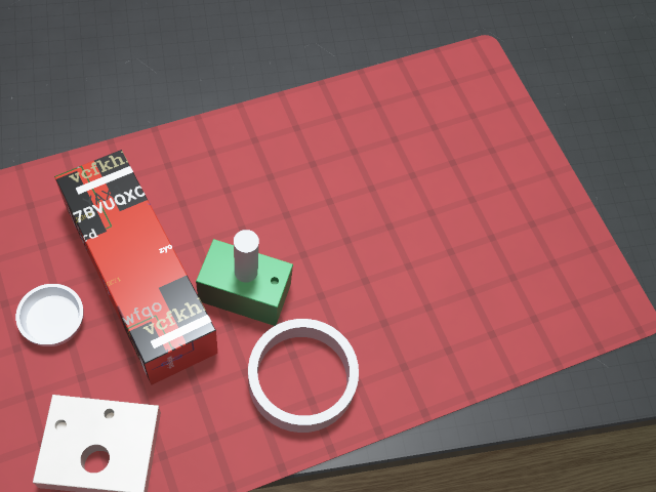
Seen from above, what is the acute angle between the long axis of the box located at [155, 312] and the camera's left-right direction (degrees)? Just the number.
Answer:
61
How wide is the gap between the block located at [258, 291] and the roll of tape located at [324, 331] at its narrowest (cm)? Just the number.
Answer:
0.7
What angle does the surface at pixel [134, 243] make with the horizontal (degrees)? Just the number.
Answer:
0
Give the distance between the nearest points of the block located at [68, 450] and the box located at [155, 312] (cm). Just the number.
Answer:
2.2
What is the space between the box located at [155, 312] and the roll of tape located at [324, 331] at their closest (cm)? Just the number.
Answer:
2.9
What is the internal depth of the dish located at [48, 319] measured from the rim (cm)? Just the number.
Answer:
1.3
